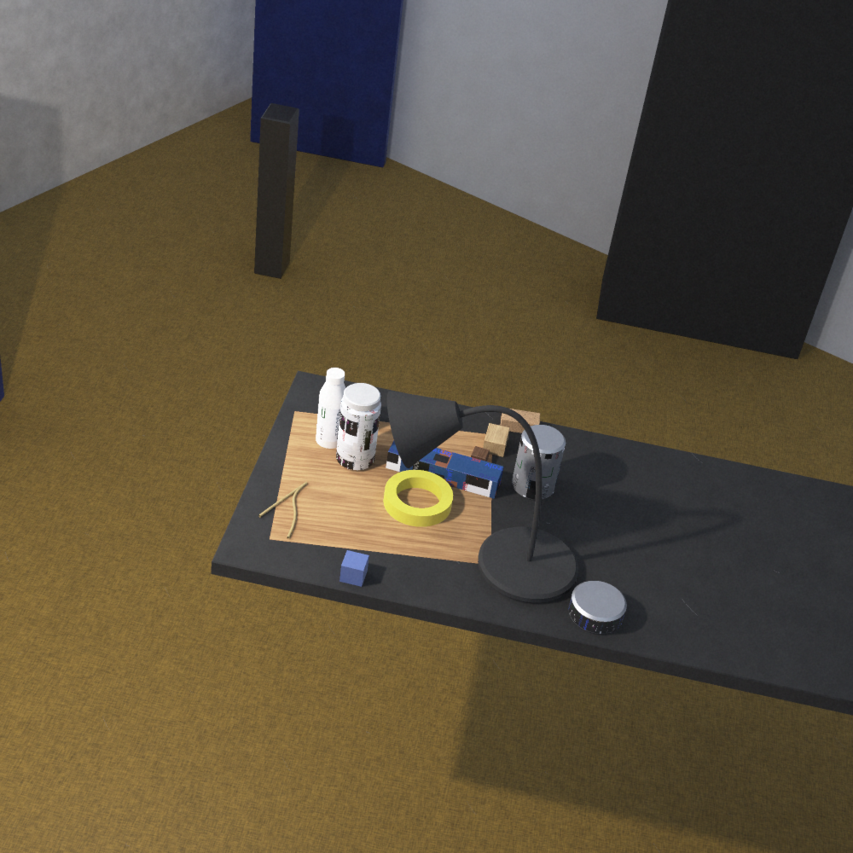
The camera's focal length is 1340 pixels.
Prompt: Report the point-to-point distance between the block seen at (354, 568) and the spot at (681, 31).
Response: roughly 2.25 metres

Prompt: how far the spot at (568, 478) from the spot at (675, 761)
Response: roughly 0.97 metres

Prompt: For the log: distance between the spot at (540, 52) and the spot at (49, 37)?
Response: roughly 1.57 metres

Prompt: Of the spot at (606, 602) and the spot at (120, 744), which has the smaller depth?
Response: the spot at (606, 602)

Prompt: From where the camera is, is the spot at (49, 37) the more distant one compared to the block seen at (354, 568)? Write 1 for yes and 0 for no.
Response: 1

